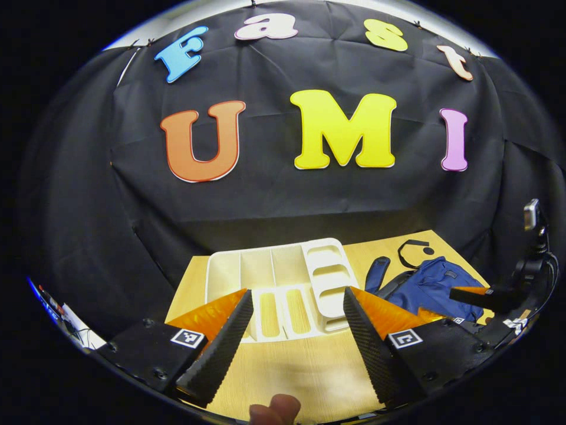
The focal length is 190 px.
Which of these is closer to the viewer: the surface at (150, 226) or the cutlery tray at pixel (280, 283)? Answer: The cutlery tray at pixel (280, 283).
what depth is the surface at (324, 151) at Answer: Approximately 55.0 centimeters.
Report the point-to-point distance between the cutlery tray at pixel (280, 283) and the surface at (324, 151). Answer: Approximately 48.0 centimeters.
What is the distance between the camera and the surface at (193, 253)? Answer: Approximately 72.6 centimeters.
Verify: the surface at (331, 267) has smaller depth from the camera than the surface at (351, 231). Answer: Yep.
What's the z-distance of the surface at (236, 330) from the camera? Answer: Approximately 9.3 centimeters.
If you stretched a string from the surface at (300, 110) straight to the surface at (150, 226), how long would it be? Answer: Approximately 76.7 centimeters.
